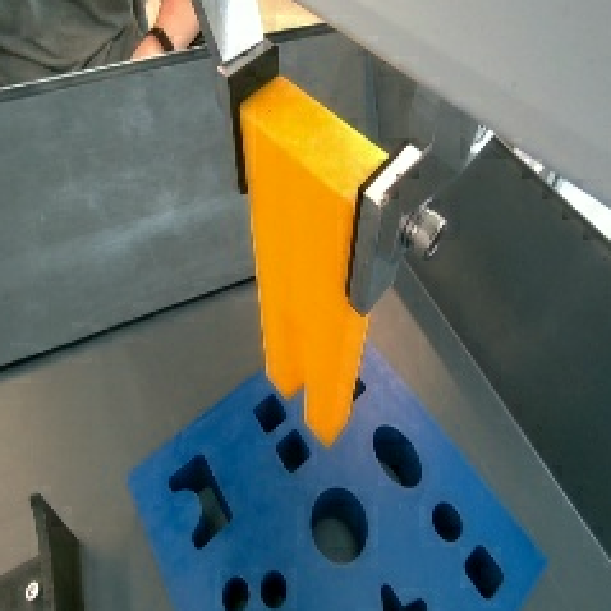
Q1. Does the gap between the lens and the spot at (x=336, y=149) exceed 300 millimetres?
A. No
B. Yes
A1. A

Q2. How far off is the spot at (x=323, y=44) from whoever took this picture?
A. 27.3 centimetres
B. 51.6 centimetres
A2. B

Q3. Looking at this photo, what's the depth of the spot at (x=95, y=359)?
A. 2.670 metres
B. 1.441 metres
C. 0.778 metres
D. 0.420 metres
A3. D

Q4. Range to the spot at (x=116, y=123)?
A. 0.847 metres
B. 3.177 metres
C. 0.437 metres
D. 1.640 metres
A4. C

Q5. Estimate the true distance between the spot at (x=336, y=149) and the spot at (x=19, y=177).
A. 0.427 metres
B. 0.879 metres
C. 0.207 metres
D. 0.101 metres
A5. A

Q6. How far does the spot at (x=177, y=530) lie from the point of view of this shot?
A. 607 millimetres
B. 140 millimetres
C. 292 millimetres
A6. C

